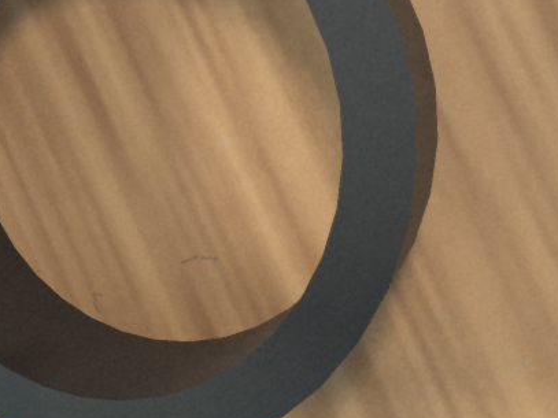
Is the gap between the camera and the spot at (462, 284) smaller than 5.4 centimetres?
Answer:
no
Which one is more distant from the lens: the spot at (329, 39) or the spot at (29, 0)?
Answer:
The spot at (29, 0) is the more distant one.
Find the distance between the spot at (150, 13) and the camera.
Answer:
Roughly 12.3 centimetres.
